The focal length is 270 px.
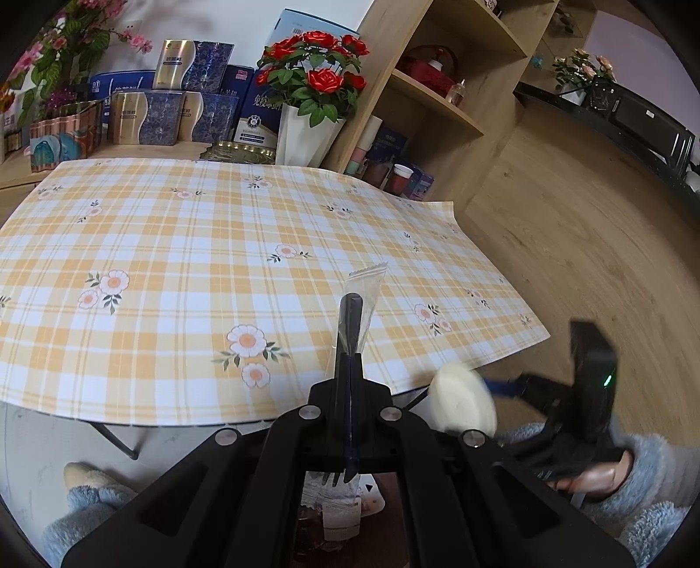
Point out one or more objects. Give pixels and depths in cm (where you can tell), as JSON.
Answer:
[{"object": "table", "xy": [175, 245], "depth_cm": 29.2}, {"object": "clear plastic wrapper", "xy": [370, 280]}]

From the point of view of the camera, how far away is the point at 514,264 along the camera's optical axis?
75.8 centimetres

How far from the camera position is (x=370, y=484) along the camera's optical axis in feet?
1.275

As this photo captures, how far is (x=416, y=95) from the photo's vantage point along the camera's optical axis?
2.202ft

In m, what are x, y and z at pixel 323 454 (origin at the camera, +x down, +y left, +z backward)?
(0.047, 0.007, -0.067)

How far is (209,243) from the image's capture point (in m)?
0.320

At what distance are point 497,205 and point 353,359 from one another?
92.7 centimetres

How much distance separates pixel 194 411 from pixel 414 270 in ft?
1.383

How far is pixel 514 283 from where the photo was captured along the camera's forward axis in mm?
757

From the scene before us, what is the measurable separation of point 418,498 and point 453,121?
107.8cm

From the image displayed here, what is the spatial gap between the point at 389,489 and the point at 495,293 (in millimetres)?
498

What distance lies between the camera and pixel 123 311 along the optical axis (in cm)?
19.9

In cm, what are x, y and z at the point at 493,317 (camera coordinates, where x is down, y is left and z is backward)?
(5.6, -30.1, -49.7)

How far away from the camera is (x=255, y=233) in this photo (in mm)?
375

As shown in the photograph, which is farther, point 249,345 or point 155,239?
point 155,239

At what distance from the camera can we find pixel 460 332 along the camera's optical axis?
0.406 m

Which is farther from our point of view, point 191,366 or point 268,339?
point 268,339

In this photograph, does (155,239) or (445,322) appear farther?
(445,322)
